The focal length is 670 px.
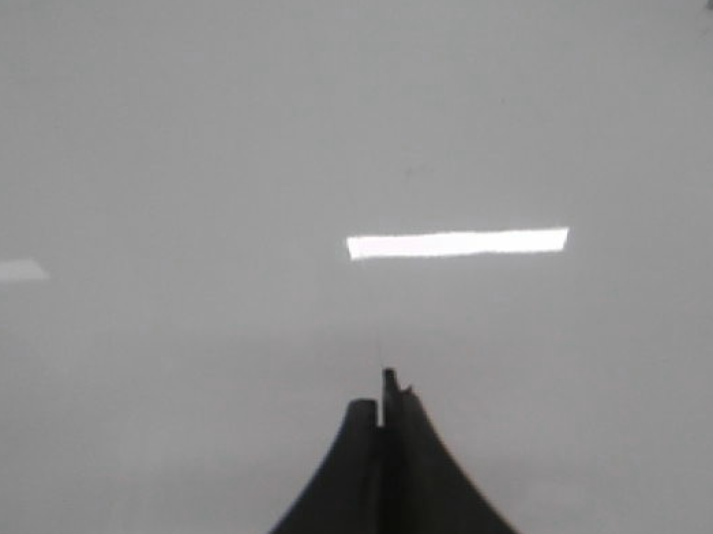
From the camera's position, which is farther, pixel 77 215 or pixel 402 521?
pixel 77 215

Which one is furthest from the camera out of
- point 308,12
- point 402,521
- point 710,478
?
point 308,12

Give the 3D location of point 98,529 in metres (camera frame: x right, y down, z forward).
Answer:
(-0.121, 0.123, 0.321)

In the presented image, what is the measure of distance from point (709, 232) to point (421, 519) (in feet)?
0.916

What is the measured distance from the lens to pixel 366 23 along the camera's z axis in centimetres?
32.5

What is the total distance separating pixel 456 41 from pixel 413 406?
0.252 m

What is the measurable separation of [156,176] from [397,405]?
25.1cm

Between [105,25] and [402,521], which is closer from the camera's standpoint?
[402,521]

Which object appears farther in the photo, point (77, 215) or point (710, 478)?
point (77, 215)

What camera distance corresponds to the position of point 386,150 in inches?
12.61

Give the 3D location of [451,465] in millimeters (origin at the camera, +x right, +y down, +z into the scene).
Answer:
(12, 26, 87)

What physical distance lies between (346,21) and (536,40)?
0.299 ft

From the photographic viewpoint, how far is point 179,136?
0.329m

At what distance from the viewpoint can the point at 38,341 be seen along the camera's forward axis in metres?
0.330

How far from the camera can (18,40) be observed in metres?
0.336

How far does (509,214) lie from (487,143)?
3.5 cm

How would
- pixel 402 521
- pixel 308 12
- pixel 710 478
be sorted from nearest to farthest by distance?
pixel 402 521
pixel 710 478
pixel 308 12

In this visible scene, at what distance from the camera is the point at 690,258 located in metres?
0.305

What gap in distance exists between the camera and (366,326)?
0.315 m

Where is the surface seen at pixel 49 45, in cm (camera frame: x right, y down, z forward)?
(-15.0, -10.8, 33.5)

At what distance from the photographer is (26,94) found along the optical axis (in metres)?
0.336

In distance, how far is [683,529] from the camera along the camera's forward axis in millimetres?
295

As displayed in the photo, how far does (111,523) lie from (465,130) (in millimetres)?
249
